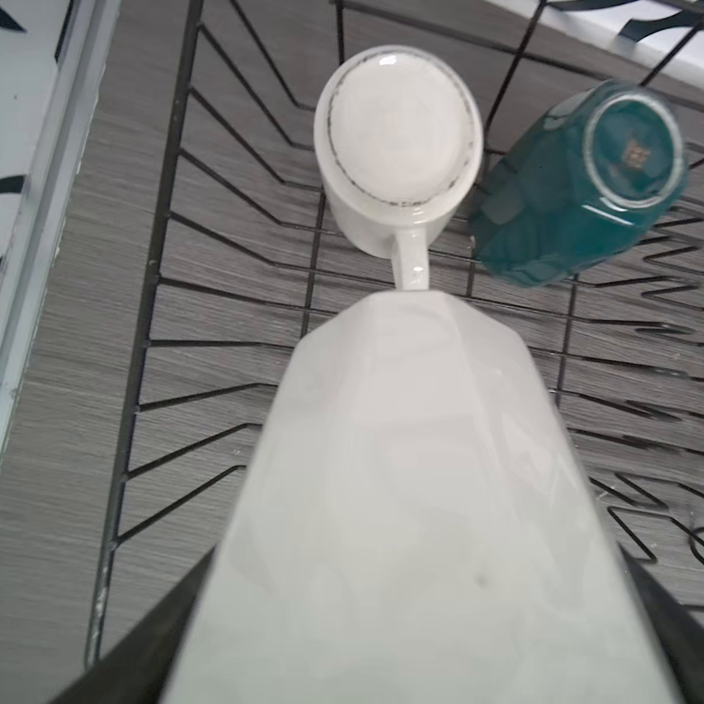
If a sideways scanning beam hits the teal mug at <578, 182> after the cream mug at <395, 135>, is it travelling toward the right or left?
A) left
B) right
Answer:
B
Measuring sideways from the teal mug at <578, 182>, which edge of the frame, right or left, could a ruler reach only in the longest distance?
A) left
B) right
Answer:
A
